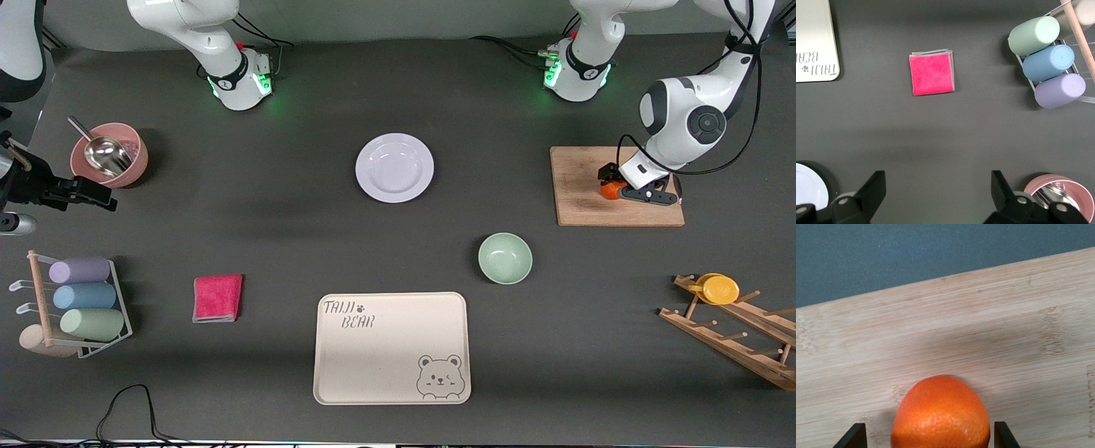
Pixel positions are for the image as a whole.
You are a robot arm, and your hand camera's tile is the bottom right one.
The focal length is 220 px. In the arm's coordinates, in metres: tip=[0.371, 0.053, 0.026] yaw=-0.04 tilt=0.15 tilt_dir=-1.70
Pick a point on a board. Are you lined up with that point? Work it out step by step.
Board: at (988, 328)
Where the gripper would land: (931, 436)
Error right in the picture ≈ 0.044 m
Error up in the picture ≈ 0.078 m
Picture right, in the arm's axes = (cos(yaw), sin(yaw)) = (cos(-0.04), sin(-0.04)) = (0.999, -0.040)
Picture up, in the arm's axes = (-sin(yaw), cos(yaw)) = (0.040, 0.999)
Move = error right × picture right + error up × picture up = 0.044 × (0.999, -0.040) + 0.078 × (0.040, 0.999) = (0.047, 0.076) m
New position = tip + move = (0.371, 0.053) + (0.047, 0.076) = (0.418, 0.129) m
Length of the move = √(0.047² + 0.076²) = 0.089 m
Lined up (within 0.02 m)? 0.089 ≥ 0.02, so no
